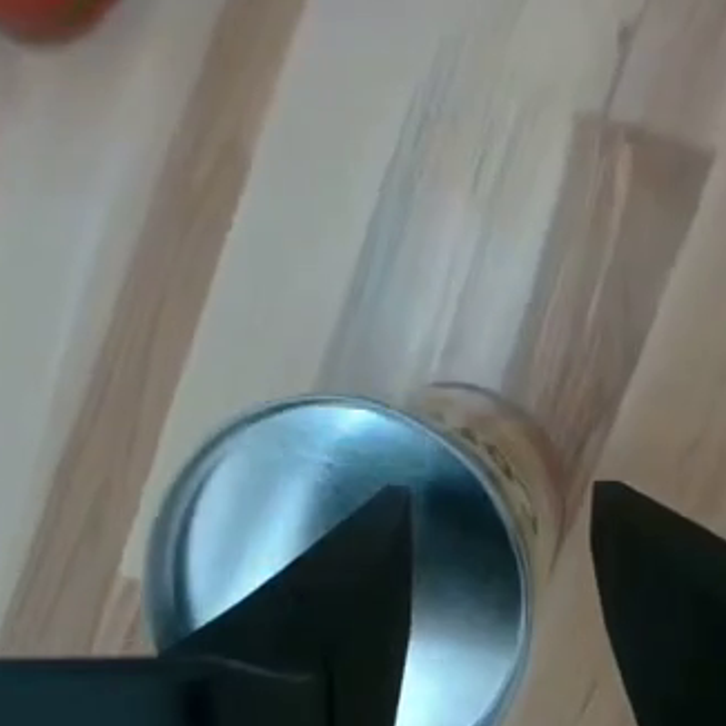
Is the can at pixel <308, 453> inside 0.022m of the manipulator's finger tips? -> No
